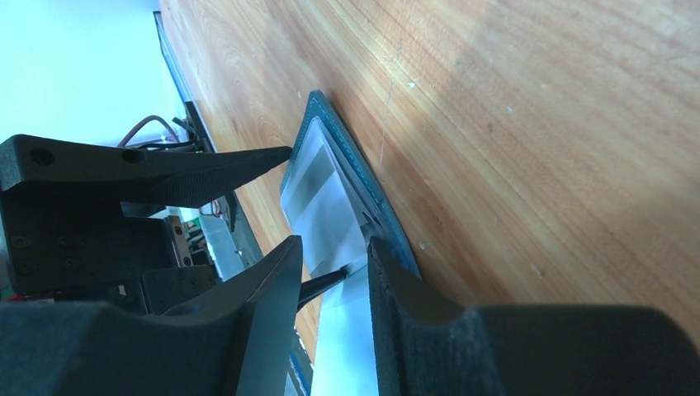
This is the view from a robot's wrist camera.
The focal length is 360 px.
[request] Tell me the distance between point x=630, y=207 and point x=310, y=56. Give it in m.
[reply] 0.137
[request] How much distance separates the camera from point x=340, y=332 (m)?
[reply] 0.182
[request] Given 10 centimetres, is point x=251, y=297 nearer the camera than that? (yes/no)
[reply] yes
